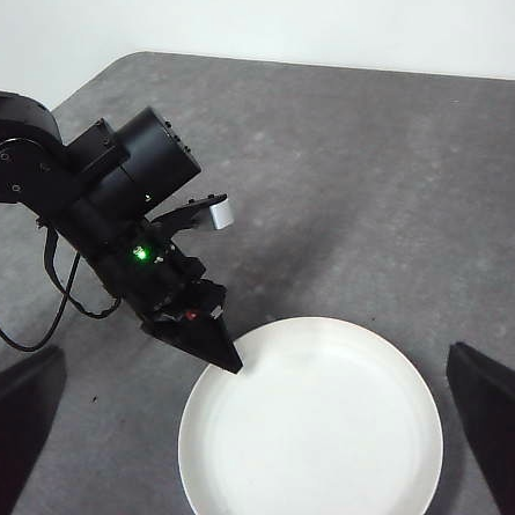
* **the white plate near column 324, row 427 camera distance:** 439 mm
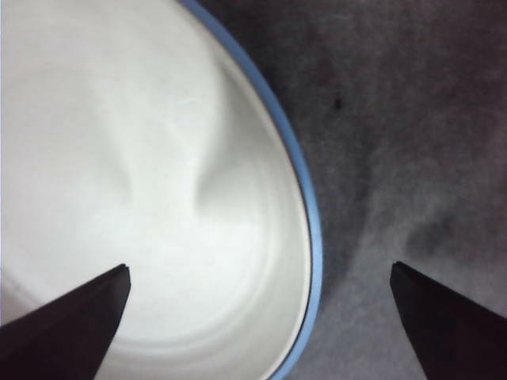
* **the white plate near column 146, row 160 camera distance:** 151 mm
